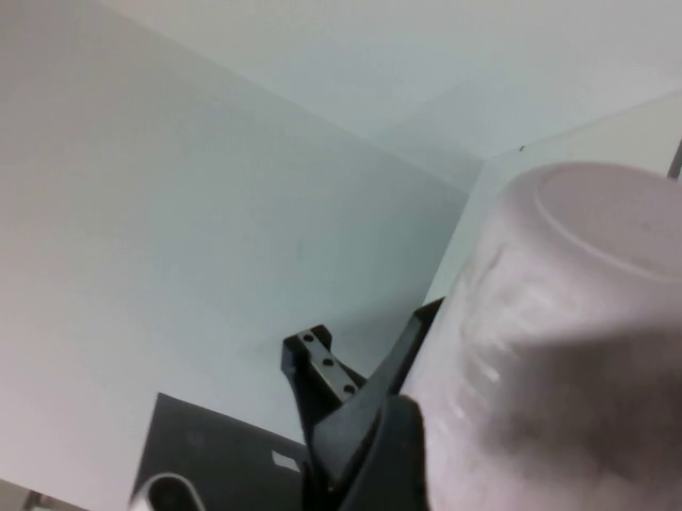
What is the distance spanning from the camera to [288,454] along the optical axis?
891 mm

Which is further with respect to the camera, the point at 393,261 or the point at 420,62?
the point at 393,261

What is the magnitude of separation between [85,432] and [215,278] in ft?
1.112

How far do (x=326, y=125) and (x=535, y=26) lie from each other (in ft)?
1.798

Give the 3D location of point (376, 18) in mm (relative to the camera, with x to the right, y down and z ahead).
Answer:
(57, -318, 838)

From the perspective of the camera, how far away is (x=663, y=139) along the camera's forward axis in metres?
0.729

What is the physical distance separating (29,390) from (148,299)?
239 mm

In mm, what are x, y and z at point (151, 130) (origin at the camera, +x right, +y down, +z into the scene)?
(-316, -233, 1131)

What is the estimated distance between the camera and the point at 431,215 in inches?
50.37

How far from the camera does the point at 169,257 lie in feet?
3.744

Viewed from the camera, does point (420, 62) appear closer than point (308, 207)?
Yes

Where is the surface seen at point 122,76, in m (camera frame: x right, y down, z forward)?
(-0.364, -0.325, 1.122)

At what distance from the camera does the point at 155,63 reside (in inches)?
44.76

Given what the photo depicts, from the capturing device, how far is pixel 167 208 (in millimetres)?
1139

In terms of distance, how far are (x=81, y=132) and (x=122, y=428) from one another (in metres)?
0.514

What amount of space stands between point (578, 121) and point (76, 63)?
81.6 centimetres

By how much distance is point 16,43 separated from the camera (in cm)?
108.8

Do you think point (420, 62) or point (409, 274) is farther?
point (409, 274)

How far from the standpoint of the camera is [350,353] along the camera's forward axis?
1.238 metres

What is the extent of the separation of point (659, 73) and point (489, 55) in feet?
0.647

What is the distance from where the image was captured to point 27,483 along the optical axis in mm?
1075
